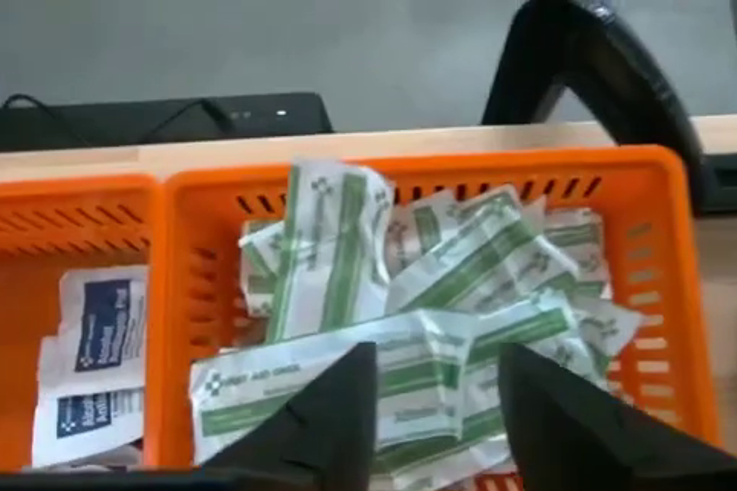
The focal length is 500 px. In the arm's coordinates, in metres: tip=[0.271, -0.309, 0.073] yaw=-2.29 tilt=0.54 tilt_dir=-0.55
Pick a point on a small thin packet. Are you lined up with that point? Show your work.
Small thin packet: pixel (101, 346)
Where the gripper would land: (441, 361)
Error right in the picture ≈ -0.127 m
Error up in the picture ≈ 0.005 m
Picture right, in the arm's axes = (cos(yaw), sin(yaw)) = (cos(-2.29), sin(-2.29)) = (-0.659, -0.752)
Picture up, in the arm's axes = (-sin(yaw), cos(yaw)) = (0.752, -0.659)
Move = error right · picture right + error up · picture up = -0.127 · (-0.659, -0.752) + 0.005 · (0.752, -0.659) = (0.087, 0.092) m
Target = tip + move = (0.271, -0.309) + (0.087, 0.092) = (0.358, -0.217) m
Length of the move = √(0.087² + 0.092²) = 0.127 m
Lined up (within 0.02 m)? 0.127 ≥ 0.02, so no
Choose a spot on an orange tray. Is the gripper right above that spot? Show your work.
Orange tray: pixel (624, 181)
Where the gripper would land: (441, 361)
Error right in the picture ≈ 0.054 m
Error up in the picture ≈ 0.052 m
Picture right, in the arm's axes = (cos(yaw), sin(yaw)) = (cos(-2.29), sin(-2.29)) = (-0.659, -0.752)
Picture up, in the arm's axes = (-sin(yaw), cos(yaw)) = (0.752, -0.659)
Move = error right · picture right + error up · picture up = 0.054 · (-0.659, -0.752) + 0.052 · (0.752, -0.659) = (0.004, -0.075) m
Target = tip + move = (0.271, -0.309) + (0.004, -0.075) = (0.275, -0.384) m
Length of the move = √(0.004² + (-0.075)²) = 0.075 m
Lined up (within 0.02 m)? 0.075 ≥ 0.02, so no
